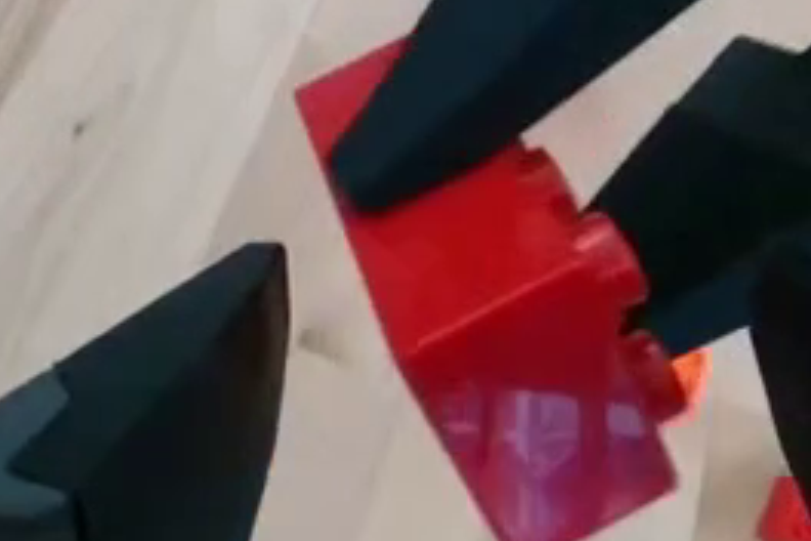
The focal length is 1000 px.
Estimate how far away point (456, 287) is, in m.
0.096
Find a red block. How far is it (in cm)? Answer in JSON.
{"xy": [502, 278], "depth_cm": 9.5}
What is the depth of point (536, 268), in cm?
9.4
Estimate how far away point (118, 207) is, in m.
0.390
